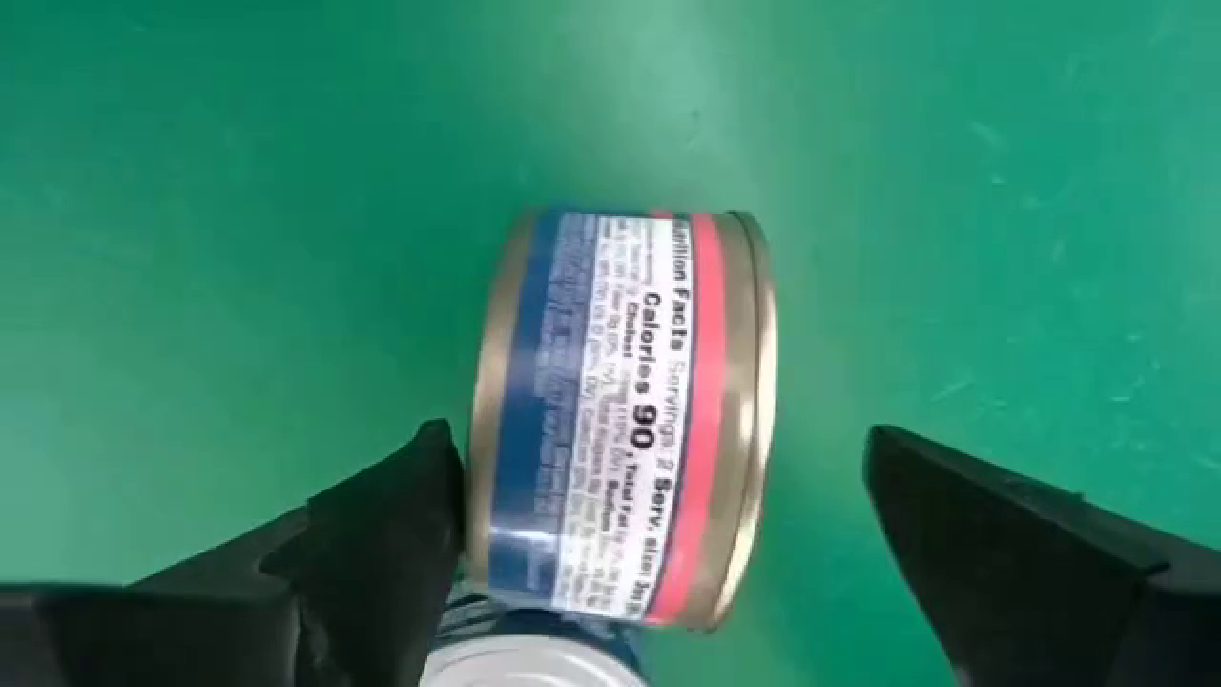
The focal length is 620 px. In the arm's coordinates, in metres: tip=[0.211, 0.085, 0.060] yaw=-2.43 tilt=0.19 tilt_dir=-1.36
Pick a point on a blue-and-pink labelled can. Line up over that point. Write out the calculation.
Blue-and-pink labelled can: at (620, 420)
Where the gripper would land: (680, 452)
Error right in the image ~ -0.011 m
Error up in the image ~ 0.011 m
Image right, in the arm's axes = (cos(yaw), sin(yaw)) = (cos(-2.43), sin(-2.43)) = (-0.757, -0.653)
Image up, in the arm's axes = (-sin(yaw), cos(yaw)) = (0.653, -0.757)
Move = error right * image right + error up * image up = -0.011 * (-0.757, -0.653) + 0.011 * (0.653, -0.757) = (0.016, -0.001) m
Target = tip + move = (0.211, 0.085) + (0.016, -0.001) = (0.227, 0.084) m
Distance to move = sqrt(0.016**2 + (-0.001)**2) = 0.016 m
Lined up already (within 0.02 m)? 0.016 < 0.02, so yes
